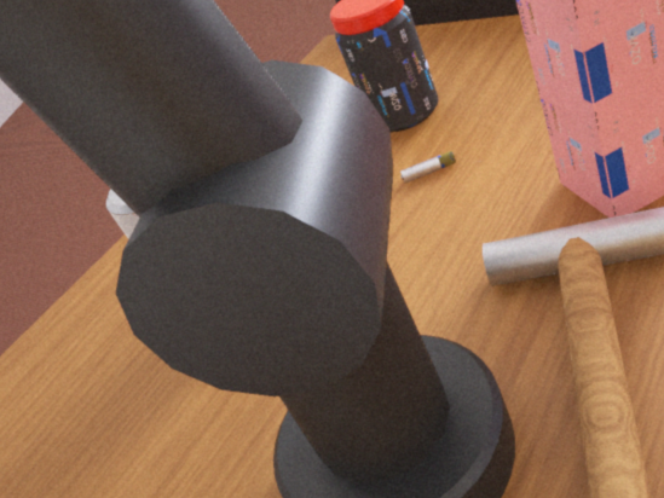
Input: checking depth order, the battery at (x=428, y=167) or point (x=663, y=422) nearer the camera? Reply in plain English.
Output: It's point (x=663, y=422).
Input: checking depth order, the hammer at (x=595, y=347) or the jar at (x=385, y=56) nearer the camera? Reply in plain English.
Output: It's the hammer.
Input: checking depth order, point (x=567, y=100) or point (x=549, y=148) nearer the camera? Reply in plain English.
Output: It's point (x=567, y=100).
